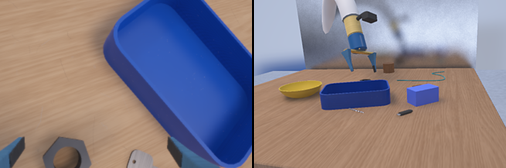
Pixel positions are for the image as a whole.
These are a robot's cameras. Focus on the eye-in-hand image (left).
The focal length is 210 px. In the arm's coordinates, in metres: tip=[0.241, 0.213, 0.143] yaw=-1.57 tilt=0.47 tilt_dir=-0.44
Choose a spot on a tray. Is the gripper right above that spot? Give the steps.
Tray: at (193, 74)
Spot straight below the gripper: (84, 139)
Offset right in the picture ≈ 0.135 m
Offset up in the picture ≈ 0.078 m
Picture right, in the arm's axes = (cos(yaw), sin(yaw)) = (cos(-1.57), sin(-1.57)) = (0.001, -1.000)
Picture up, in the arm's axes = (-sin(yaw), cos(yaw)) = (1.000, 0.001)
Move = offset right · picture right + offset up · picture up = 0.135 · (0.001, -1.000) + 0.078 · (1.000, 0.001) = (0.078, -0.135) m
Goal = tip + move = (0.241, 0.213) + (0.078, -0.135) = (0.319, 0.078) m
Length of the move = √(0.078² + (-0.135)²) = 0.156 m
Lined up (within 0.02 m)? 0.156 ≥ 0.02, so no
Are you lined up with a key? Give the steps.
Key: at (144, 166)
Spot straight below the gripper: (84, 139)
Offset right in the picture ≈ 0.064 m
Offset up in the picture ≈ -0.026 m
Picture right, in the arm's axes = (cos(yaw), sin(yaw)) = (cos(-1.57), sin(-1.57)) = (0.001, -1.000)
Picture up, in the arm's axes = (-sin(yaw), cos(yaw)) = (1.000, 0.001)
Move = offset right · picture right + offset up · picture up = 0.064 · (0.001, -1.000) + (-0.026) · (1.000, 0.001) = (-0.026, -0.064) m
Goal = tip + move = (0.241, 0.213) + (-0.026, -0.064) = (0.215, 0.149) m
Length of the move = √((-0.026)² + (-0.064)²) = 0.069 m
Lined up (within 0.02 m)? 0.069 ≥ 0.02, so no
